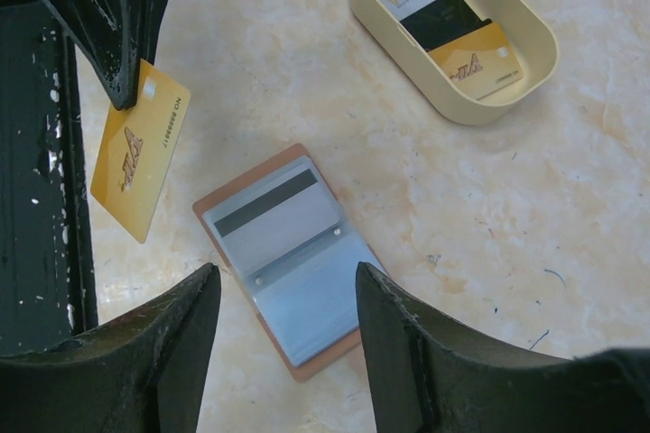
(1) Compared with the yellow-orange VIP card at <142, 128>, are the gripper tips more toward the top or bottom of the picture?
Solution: bottom
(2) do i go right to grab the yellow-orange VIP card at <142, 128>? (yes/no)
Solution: no
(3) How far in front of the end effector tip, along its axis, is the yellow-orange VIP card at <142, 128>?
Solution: 0.078 metres
